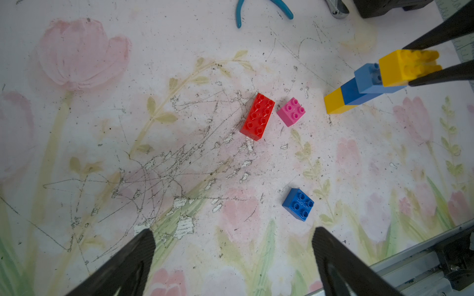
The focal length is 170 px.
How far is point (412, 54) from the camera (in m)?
0.180
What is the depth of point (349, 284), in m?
0.067
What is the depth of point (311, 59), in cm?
32.6
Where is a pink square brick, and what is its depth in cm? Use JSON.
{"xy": [290, 113], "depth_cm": 26.9}
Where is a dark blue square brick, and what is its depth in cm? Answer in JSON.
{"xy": [298, 204], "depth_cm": 23.6}
